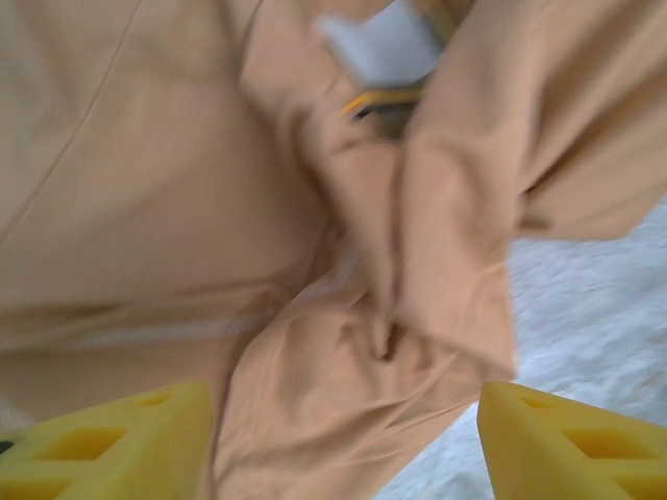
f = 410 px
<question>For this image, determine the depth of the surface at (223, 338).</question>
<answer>0.183 m</answer>
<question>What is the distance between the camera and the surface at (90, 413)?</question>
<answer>0.074 m</answer>
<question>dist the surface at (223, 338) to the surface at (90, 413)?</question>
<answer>0.109 m</answer>
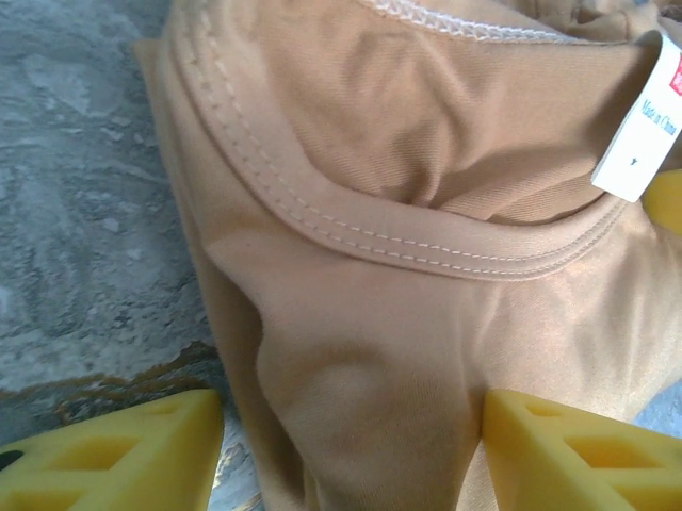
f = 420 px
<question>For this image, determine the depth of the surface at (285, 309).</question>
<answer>0.071 m</answer>
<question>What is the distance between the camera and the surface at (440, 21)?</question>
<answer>0.077 m</answer>
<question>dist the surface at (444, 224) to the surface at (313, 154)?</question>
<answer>0.031 m</answer>
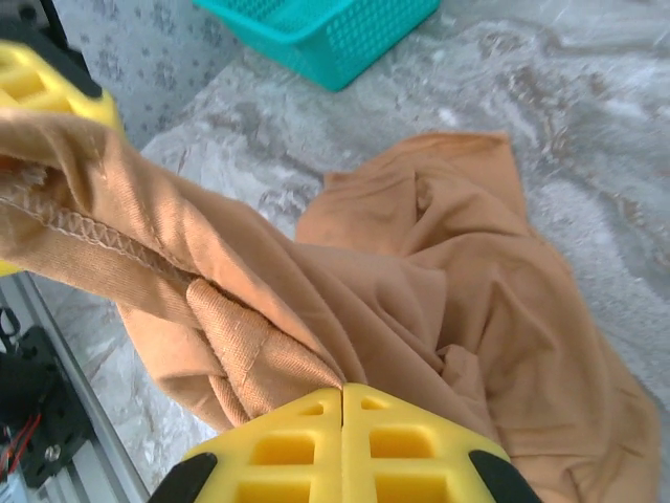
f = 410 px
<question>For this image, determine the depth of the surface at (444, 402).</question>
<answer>0.137 m</answer>
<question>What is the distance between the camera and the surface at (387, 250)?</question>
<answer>0.346 m</answer>
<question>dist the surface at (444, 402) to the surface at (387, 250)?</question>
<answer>0.216 m</answer>
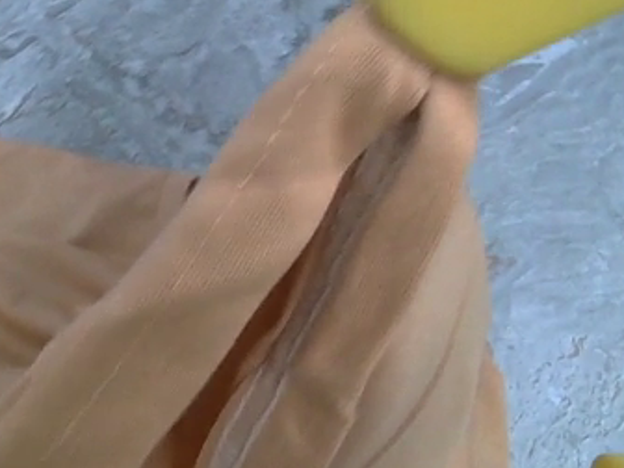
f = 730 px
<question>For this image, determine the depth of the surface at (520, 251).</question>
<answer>0.333 m</answer>
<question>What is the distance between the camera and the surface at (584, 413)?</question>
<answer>0.295 m</answer>
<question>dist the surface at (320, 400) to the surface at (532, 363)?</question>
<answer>0.221 m</answer>
